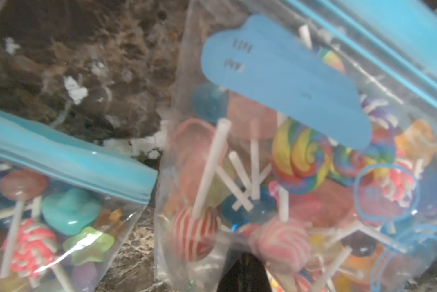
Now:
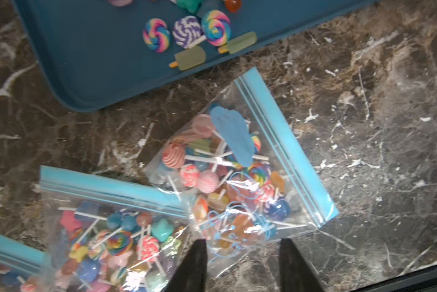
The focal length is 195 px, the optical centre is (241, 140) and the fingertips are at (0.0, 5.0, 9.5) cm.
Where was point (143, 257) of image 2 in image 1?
[16, 267]
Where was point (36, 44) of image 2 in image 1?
out of view
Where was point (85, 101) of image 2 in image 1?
out of view
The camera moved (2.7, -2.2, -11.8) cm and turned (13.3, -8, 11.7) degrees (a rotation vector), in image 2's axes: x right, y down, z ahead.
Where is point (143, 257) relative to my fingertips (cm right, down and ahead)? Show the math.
Match in image 1: (16, 267)
Lens distortion: small
Without the rotation = (16, 267) rotated by (-13.3, 8, -11.7) degrees = (67, 365)
Shift in y = 365 − 257 = 108 px
Pixels from centre = 365 − 140 = 225 px
Depth = (focal length × move down − pixels from centre × move ahead) ÷ shift = (195 × (-2.2) − 225 × (-11.8)) ÷ 108 = (-429 − (-2655)) ÷ 108 = 2226 ÷ 108 = 20.6 cm
Right of the camera ≈ -10.4 cm
Down from the camera ≈ 11.6 cm
From the fingertips = (right, down, depth) − fingertips = (-10.4, 11.6, 20.6) − (0.0, 5.0, 9.5) = (-10.4, 6.6, 11.1) cm
Between the fingers? no
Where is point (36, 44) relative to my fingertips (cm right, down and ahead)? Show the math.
Match in image 1: out of view, so can't triangulate
Estimated depth ≈ 18.3 cm
Right of the camera ≈ -19.3 cm
Down from the camera ≈ -8.4 cm
From the fingertips = (right, down, depth) − fingertips = (-19.3, -8.4, 18.3) − (0.0, 5.0, 9.5) = (-19.3, -13.4, 8.8) cm
Between the fingers? no
